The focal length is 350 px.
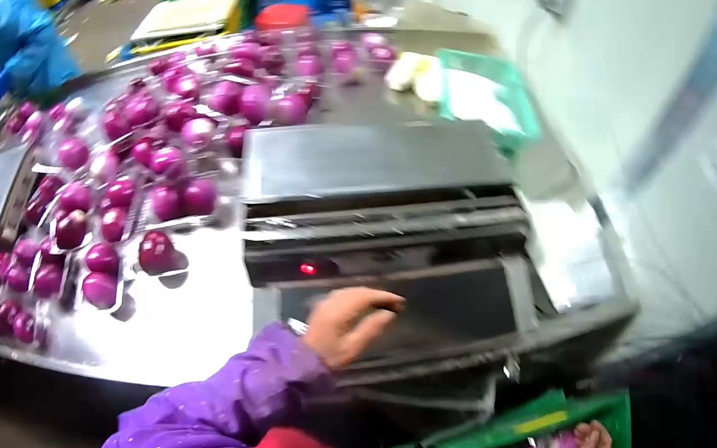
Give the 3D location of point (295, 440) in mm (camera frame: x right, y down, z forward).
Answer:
(-104, 384, 518)

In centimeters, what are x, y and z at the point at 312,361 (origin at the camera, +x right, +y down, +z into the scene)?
(-4.5, 13.7, 32.5)

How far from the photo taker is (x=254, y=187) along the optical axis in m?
0.54

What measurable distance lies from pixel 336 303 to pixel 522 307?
1.205ft

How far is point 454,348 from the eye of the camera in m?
0.55

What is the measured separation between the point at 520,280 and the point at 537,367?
0.42 m

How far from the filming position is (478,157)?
0.61 m

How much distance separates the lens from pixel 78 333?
1.744ft

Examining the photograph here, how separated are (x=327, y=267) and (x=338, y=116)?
1.684 feet

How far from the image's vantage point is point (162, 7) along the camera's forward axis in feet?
4.51

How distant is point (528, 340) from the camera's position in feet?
1.79

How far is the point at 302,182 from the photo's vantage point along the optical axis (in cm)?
55.4

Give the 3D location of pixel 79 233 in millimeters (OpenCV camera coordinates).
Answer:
(-579, 30, 550)

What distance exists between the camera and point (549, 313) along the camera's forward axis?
0.59 meters

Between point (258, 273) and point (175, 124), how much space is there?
1.409 ft

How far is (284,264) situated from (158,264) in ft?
0.91

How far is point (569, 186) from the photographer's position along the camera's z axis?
2.690 feet
